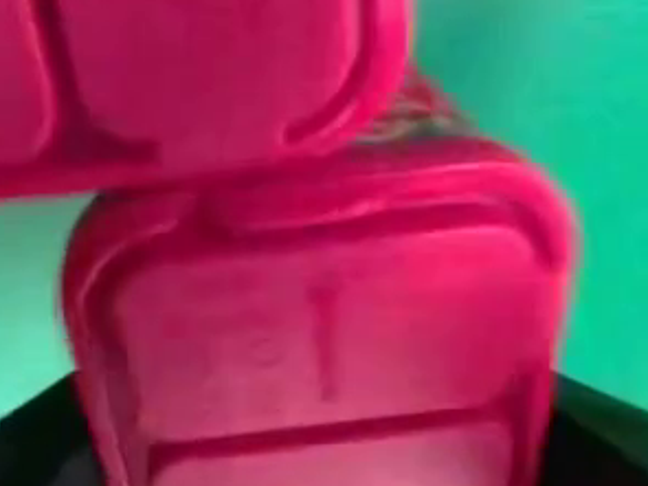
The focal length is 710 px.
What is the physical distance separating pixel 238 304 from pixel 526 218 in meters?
0.027

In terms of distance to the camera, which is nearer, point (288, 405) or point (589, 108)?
point (288, 405)

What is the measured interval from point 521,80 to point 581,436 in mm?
89

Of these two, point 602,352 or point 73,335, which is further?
point 602,352

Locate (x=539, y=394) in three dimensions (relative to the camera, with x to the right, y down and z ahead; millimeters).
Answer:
(22, 16, 76)

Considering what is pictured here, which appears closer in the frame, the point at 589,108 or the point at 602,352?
the point at 589,108

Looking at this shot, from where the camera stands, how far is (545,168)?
0.159m

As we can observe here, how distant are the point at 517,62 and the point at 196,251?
10.4 centimetres

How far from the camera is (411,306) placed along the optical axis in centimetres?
6.8

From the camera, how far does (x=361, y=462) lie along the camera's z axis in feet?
0.252

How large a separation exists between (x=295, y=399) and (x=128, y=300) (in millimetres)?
20

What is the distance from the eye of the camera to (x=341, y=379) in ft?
0.233

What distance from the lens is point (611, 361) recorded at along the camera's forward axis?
0.189m

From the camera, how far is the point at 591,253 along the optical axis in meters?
0.172

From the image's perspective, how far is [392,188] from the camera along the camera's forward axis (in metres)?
0.064

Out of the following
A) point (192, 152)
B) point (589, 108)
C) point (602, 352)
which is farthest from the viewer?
point (602, 352)

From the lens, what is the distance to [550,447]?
0.082m

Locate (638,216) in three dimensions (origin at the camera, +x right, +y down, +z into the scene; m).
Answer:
(0.070, -0.006, 0.169)

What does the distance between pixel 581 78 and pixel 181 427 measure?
115mm

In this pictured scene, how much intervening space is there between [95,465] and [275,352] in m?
0.023

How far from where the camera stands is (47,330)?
0.526ft

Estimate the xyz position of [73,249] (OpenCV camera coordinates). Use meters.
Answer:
(-0.023, 0.001, 0.064)

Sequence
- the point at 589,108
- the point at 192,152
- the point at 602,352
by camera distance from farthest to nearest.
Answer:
the point at 602,352, the point at 589,108, the point at 192,152
